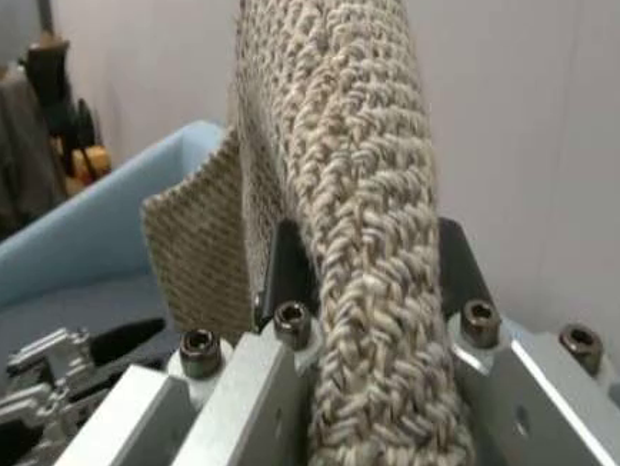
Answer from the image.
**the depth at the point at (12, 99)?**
1.70 m

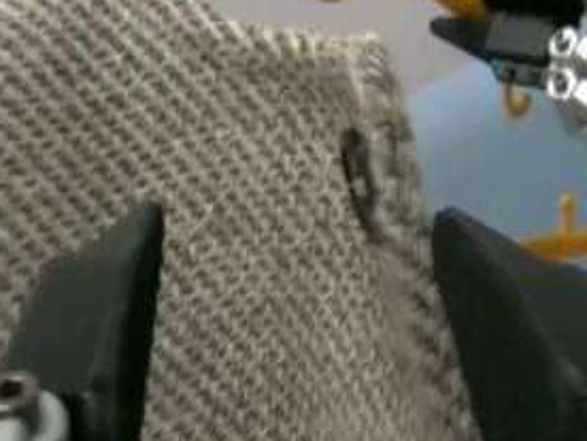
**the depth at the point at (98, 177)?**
0.18 m

